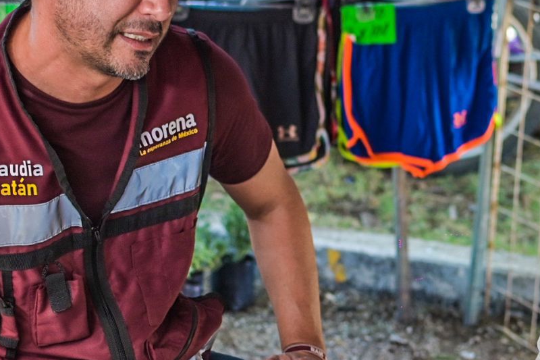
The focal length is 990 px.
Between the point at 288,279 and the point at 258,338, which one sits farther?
the point at 258,338

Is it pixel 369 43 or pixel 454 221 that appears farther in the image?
pixel 454 221

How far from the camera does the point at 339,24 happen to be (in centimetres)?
397

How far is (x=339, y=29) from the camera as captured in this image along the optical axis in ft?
13.0

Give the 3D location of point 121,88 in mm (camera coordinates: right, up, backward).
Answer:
(-326, 202, -2212)

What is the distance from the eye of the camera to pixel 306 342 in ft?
7.83

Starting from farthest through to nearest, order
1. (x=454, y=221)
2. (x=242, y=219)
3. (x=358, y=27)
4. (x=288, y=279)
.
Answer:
(x=454, y=221)
(x=242, y=219)
(x=358, y=27)
(x=288, y=279)

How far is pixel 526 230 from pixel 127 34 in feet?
12.3

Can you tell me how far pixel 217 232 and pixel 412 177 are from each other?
6.14 ft

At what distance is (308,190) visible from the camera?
601cm

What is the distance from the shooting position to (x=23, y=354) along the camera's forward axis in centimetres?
211

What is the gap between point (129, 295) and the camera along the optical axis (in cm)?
215

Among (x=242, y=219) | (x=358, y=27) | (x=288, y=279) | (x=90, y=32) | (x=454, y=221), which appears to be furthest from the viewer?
(x=454, y=221)

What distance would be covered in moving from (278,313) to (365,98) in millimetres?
1770

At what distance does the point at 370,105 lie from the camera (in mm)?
4076

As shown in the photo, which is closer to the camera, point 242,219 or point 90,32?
point 90,32

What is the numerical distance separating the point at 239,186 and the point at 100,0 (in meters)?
0.62

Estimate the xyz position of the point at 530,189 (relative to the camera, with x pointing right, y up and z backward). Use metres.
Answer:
(1.53, -0.06, -5.74)

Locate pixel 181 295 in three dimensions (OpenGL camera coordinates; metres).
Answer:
(-0.21, -0.27, -2.34)

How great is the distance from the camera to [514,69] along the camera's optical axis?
6.70 m

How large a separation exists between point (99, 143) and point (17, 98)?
204 mm

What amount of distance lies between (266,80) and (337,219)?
1.89m

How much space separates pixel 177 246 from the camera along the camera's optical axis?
2.24m
